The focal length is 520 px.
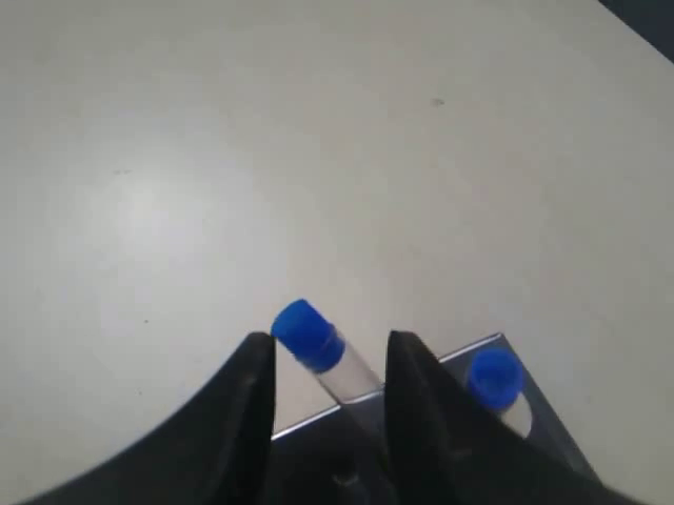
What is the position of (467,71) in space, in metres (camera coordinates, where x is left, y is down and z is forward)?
(-0.097, -0.119, 0.384)

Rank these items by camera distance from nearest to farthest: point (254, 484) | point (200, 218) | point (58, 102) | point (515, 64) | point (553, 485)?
point (553, 485)
point (254, 484)
point (200, 218)
point (58, 102)
point (515, 64)

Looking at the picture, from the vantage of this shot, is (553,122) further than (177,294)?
Yes

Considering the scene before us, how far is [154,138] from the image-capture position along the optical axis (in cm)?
32.6

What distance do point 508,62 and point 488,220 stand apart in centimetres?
15.5

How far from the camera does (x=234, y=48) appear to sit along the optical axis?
38.3 cm

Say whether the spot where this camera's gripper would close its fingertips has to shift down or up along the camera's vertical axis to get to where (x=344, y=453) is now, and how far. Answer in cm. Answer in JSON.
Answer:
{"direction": "down", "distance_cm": 2.8}

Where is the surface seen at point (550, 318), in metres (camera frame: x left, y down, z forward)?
(-0.111, 0.045, 0.270)

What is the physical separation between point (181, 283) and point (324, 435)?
0.491 ft

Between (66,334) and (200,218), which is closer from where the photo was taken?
(66,334)

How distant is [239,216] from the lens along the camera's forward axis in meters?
0.296

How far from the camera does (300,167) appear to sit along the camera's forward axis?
320 mm

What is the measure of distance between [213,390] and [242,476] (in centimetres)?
1.5

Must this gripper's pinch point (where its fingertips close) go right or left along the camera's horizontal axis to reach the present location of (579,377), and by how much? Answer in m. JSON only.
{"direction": "right", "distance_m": 0.118}

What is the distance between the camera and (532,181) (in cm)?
32.5

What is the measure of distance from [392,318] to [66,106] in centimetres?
24.8

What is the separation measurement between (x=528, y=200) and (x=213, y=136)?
7.85 inches

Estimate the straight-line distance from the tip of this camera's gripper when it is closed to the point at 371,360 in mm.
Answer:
135

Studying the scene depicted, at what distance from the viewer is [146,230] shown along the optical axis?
0.286 metres

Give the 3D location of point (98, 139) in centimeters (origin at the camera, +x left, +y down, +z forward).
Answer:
(14.6, -5.7, 32.3)

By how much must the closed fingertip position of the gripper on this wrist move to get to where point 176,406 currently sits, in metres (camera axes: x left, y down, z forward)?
(0.070, 0.046, 0.113)

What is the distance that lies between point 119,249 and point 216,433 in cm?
22.6

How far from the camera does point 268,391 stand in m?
0.103

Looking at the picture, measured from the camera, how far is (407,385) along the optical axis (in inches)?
3.81

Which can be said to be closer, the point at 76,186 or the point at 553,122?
the point at 76,186

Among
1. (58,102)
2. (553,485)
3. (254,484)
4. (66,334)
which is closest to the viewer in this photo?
(553,485)

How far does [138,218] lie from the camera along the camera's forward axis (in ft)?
0.955
